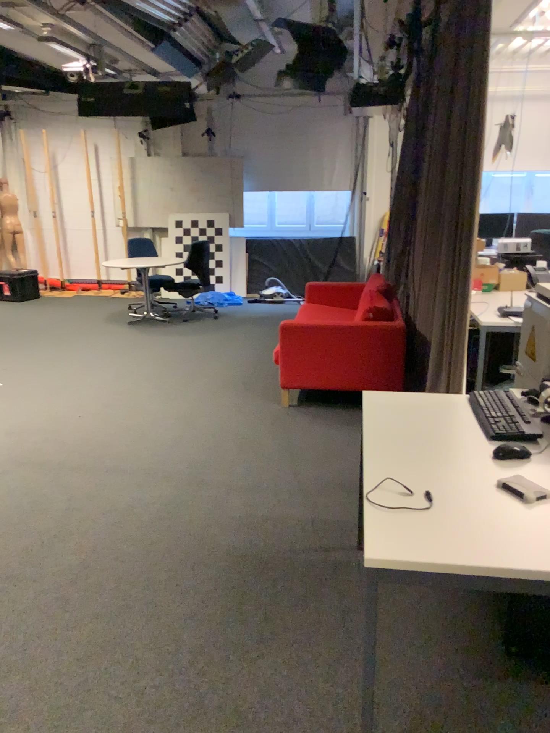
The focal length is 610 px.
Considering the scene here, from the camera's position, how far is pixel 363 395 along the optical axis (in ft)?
8.05

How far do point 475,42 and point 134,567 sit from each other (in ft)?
10.2

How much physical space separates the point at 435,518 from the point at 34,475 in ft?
8.43

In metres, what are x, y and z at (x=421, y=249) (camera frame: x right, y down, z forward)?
(0.97, -0.72, 4.00)

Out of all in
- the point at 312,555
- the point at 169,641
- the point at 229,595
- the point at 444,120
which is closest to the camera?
the point at 169,641

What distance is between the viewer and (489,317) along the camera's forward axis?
12.8ft

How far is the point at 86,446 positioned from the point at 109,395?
92cm

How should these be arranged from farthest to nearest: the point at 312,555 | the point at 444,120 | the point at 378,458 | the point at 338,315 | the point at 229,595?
the point at 338,315, the point at 444,120, the point at 312,555, the point at 229,595, the point at 378,458

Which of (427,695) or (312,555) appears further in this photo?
(312,555)

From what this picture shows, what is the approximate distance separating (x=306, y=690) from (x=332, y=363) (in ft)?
8.58

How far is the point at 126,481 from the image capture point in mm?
3320

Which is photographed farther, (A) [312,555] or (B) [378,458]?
(A) [312,555]

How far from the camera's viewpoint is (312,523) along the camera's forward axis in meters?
2.88

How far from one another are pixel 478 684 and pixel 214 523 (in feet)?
4.43

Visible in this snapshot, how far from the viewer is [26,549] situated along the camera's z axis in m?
2.67

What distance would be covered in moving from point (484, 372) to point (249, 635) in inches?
107

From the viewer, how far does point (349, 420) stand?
4.20 metres

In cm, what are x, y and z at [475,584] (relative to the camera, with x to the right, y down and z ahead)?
(70, 79, 212)

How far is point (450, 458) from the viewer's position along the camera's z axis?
1.87 m

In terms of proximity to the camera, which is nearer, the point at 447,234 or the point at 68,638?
the point at 68,638

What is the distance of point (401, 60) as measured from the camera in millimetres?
3627

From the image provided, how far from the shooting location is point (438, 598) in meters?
2.31

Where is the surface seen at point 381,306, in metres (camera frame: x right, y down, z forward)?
(0.77, -0.37, 4.35)
